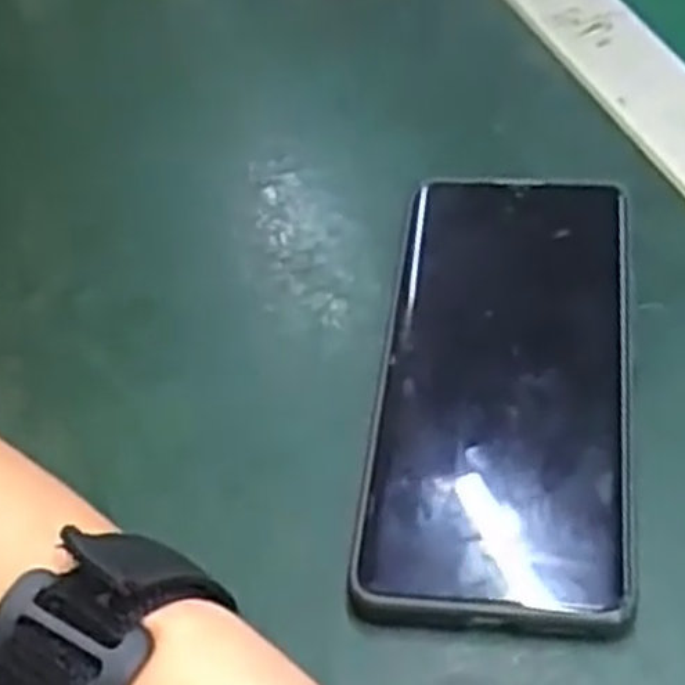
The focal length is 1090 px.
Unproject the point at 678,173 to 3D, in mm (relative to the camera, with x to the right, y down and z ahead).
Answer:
(119, -60, 382)

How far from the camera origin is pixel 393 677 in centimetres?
28.7

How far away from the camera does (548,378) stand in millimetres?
327

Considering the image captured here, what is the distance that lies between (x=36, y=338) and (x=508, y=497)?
17.3cm

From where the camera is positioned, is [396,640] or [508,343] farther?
[508,343]

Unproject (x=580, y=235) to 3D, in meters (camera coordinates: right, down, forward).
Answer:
(0.079, -0.035, 0.360)

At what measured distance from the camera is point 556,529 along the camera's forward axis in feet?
0.962

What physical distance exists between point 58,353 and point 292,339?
0.079m

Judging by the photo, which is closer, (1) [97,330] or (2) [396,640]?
(2) [396,640]

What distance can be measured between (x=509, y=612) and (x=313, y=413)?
0.298 ft

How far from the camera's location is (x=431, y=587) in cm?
28.8

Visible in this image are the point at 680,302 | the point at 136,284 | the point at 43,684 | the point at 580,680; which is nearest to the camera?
the point at 43,684

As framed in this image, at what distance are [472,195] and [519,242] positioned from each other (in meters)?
0.030

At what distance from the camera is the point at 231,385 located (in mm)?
351

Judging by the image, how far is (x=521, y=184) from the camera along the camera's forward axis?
0.378 metres

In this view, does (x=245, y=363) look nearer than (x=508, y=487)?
No

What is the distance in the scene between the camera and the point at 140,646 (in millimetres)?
231

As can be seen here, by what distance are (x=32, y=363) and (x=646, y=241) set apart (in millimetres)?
209

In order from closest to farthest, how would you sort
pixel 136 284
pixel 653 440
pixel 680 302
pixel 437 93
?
1. pixel 653 440
2. pixel 680 302
3. pixel 136 284
4. pixel 437 93

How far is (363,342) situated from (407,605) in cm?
9.5

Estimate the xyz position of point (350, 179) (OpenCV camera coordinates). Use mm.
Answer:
(3, -62, 418)

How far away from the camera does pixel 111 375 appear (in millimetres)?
362

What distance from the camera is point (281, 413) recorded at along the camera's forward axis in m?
0.341
